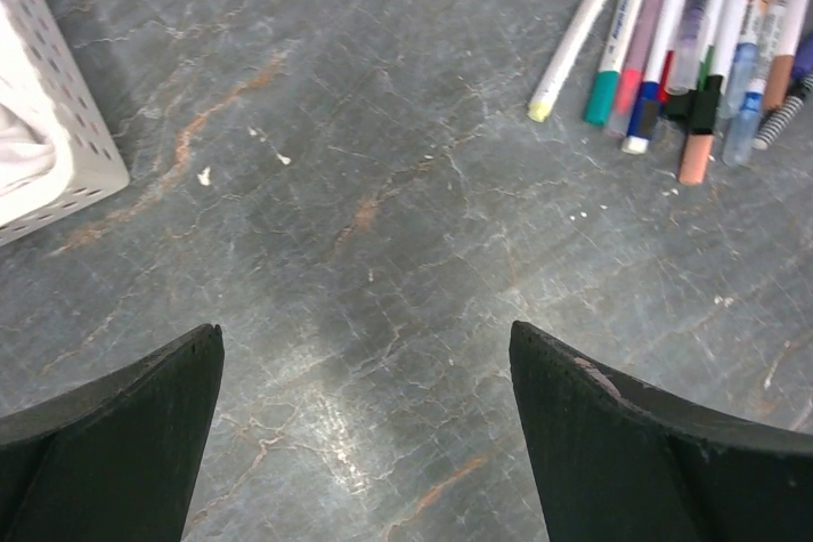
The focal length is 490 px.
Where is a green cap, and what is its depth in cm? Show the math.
Pixel: (606, 82)
Edge pixels: (594, 123), (609, 71)
Size in pixels = √((609 − 594)² + (123 − 71)²) = 54 px
True size ≈ 3.2 cm
Depth = focal length × true size / size in pixels = 490 × 3.2 / 54 = 29.0 cm
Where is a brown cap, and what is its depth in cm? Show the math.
Pixel: (699, 142)
Edge pixels: (688, 185), (701, 135)
Size in pixels = √((701 − 688)² + (185 − 135)²) = 52 px
True size ≈ 3.0 cm
Depth = focal length × true size / size in pixels = 490 × 3.0 / 52 = 28.3 cm
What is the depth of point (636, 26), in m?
0.292
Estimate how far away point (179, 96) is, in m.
0.286
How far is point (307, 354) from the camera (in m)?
0.297
